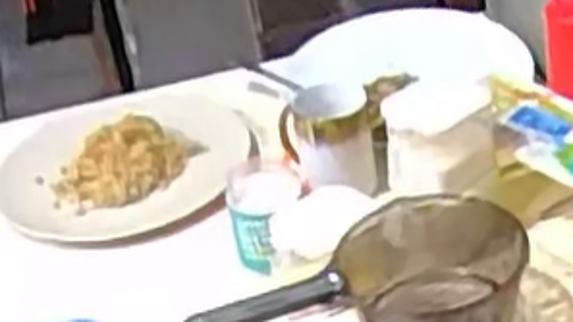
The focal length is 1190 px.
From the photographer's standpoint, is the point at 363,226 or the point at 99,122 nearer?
the point at 363,226

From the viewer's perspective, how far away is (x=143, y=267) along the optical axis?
3.698 ft

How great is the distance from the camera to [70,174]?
47.76 inches

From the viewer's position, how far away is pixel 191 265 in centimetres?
110.5

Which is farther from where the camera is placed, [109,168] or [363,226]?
[109,168]

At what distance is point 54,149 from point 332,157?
0.297 meters

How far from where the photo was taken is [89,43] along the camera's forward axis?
8.103 ft

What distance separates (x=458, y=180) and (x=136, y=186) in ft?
1.148

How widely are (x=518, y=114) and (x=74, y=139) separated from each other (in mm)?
459

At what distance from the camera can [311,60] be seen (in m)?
1.411

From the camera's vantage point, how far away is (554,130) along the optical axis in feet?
3.455

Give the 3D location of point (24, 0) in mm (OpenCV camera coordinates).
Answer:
(-567, -350, 2670)

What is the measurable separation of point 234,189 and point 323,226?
0.346ft

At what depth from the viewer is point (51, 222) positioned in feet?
3.934

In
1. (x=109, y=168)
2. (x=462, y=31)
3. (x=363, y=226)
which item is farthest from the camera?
(x=462, y=31)

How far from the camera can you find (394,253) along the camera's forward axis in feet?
3.386

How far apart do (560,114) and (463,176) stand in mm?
135

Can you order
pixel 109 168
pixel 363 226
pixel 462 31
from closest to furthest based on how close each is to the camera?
pixel 363 226 → pixel 109 168 → pixel 462 31

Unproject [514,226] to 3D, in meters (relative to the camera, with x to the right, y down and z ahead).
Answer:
(0.191, 0.056, 0.993)

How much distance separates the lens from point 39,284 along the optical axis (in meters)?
1.137

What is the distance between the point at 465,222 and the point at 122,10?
1.361 meters

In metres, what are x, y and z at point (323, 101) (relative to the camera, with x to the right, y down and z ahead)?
(0.037, -0.061, 1.213)
